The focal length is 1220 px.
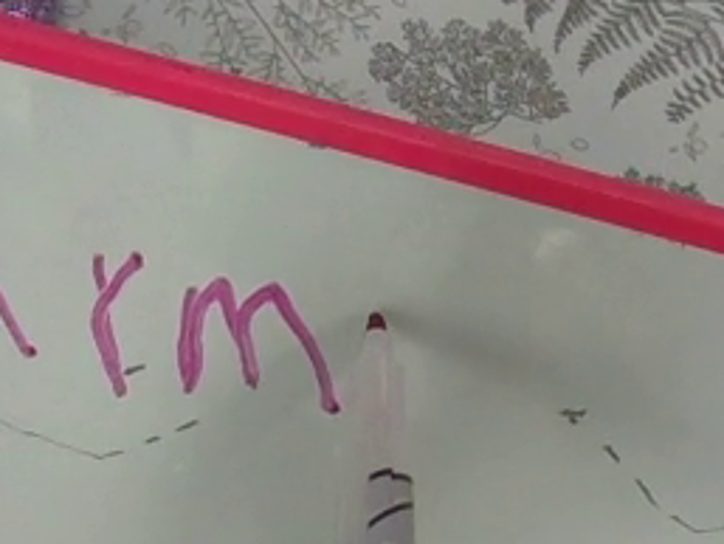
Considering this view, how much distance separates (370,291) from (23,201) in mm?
58

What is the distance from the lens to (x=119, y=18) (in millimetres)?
476

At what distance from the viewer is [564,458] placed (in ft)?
0.66

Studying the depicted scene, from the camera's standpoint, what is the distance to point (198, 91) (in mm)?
187

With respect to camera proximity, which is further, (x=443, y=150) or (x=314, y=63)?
(x=314, y=63)

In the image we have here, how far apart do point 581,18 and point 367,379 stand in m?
0.33

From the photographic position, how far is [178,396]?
209 millimetres

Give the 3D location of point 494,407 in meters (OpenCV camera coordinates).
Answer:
(0.022, 0.022, 0.199)

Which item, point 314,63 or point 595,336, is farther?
point 314,63

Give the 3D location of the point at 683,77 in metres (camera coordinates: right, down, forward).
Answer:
(0.123, -0.073, 0.478)

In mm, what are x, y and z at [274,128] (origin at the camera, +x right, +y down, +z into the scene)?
(-13, -21, 187)

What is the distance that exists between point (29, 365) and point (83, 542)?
0.04 m

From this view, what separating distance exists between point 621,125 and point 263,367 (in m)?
0.30

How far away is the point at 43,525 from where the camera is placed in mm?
227

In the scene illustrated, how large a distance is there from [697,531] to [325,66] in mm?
305

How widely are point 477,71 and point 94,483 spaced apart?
0.29 m

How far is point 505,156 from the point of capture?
7.29 inches

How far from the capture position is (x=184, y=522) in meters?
0.22

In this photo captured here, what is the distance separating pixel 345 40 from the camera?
47.7 cm

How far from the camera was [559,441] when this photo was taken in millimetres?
199
